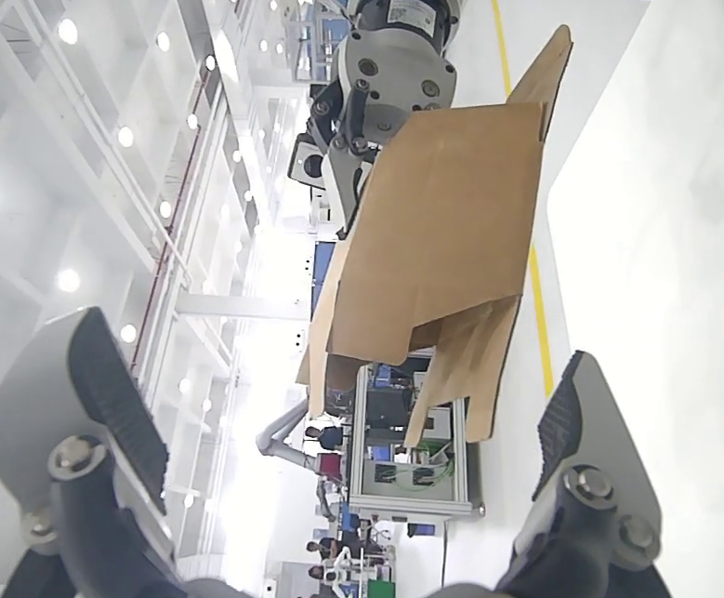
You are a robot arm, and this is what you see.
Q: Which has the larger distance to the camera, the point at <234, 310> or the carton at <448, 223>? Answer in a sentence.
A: The point at <234, 310> is the more distant one.
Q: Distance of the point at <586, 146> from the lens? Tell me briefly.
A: 0.59 m or so.
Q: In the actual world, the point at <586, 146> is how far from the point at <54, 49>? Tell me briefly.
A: Roughly 6.41 m in a straight line.
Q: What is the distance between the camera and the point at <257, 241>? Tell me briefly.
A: Close to 7.63 m.
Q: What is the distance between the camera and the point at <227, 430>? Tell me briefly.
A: 6.95 m, roughly.
